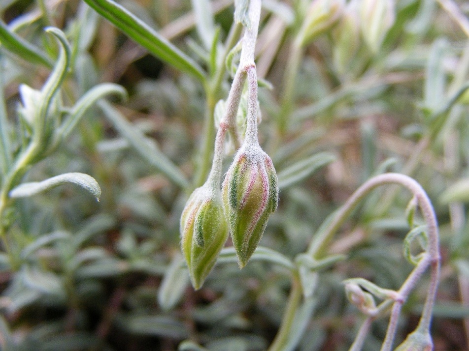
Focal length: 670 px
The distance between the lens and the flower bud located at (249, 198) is 53 millimetres.
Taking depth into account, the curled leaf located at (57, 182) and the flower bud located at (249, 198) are 17 millimetres apart.
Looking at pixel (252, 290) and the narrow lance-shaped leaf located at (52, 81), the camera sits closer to the narrow lance-shaped leaf located at (52, 81).
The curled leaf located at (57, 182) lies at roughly 57 millimetres from the camera.
